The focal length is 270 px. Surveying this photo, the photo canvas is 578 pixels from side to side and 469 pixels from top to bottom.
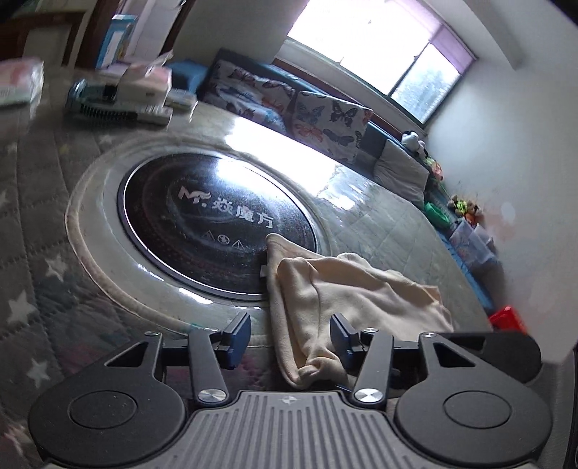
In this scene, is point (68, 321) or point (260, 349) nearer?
point (68, 321)

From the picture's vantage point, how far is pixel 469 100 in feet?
7.225

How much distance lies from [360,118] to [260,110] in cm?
81.5

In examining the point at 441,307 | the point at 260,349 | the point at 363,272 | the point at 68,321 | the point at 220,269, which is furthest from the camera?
the point at 441,307

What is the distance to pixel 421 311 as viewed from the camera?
11.87 inches

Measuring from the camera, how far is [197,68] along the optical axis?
125.3 centimetres

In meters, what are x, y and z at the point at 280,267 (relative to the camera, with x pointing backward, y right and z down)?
(-0.235, -0.009, 0.012)

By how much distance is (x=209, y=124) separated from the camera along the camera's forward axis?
0.418 m

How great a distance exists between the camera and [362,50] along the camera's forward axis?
7.089 ft

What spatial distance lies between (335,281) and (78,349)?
0.227 meters

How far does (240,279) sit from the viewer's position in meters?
0.229

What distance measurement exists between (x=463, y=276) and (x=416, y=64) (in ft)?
9.777

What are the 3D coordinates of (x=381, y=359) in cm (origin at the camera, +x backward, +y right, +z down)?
(-8.0, 3.0, 3.5)

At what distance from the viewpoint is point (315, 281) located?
24.1 centimetres

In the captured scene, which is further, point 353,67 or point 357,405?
point 353,67

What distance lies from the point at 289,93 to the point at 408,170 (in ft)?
4.021

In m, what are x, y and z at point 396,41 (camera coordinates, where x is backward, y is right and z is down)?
(-2.058, 1.157, -2.323)

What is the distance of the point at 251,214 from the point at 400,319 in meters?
0.203

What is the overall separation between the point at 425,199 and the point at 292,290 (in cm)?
254.6

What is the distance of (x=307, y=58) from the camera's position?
6.870 ft

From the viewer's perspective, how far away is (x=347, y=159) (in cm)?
197.5

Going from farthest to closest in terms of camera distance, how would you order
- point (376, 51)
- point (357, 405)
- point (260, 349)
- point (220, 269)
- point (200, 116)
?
point (376, 51) → point (200, 116) → point (220, 269) → point (260, 349) → point (357, 405)

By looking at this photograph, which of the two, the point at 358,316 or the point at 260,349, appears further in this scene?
the point at 358,316
